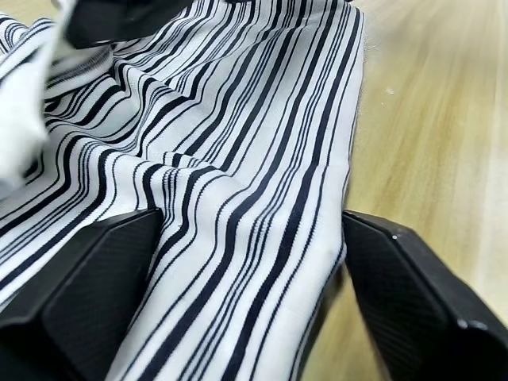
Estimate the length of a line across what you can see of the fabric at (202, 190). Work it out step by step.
True span ~ 13.1 cm
Edge pixels: (20, 190), (344, 190)
Apparent span = 344 - 20 = 324 px
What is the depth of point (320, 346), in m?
0.070
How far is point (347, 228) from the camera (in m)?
0.082
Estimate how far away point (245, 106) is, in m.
0.130
